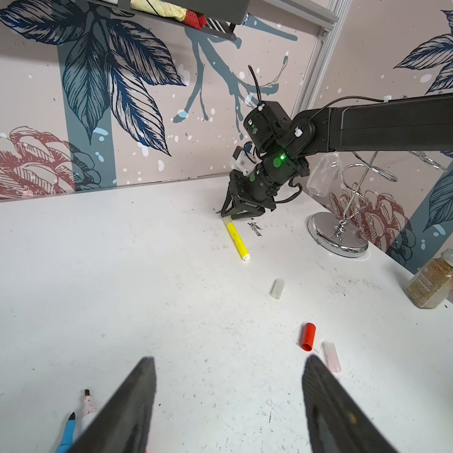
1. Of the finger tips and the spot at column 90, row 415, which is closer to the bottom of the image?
The spot at column 90, row 415
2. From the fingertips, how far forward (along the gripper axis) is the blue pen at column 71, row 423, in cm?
7.4 centimeters
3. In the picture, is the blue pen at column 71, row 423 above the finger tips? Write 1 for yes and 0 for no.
0
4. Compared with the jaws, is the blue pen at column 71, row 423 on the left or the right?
Left
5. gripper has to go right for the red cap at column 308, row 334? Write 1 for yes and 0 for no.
1
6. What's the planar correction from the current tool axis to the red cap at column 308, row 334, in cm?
12.3 centimeters to the right and 22.9 centimeters down
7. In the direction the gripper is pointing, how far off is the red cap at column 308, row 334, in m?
0.210 meters
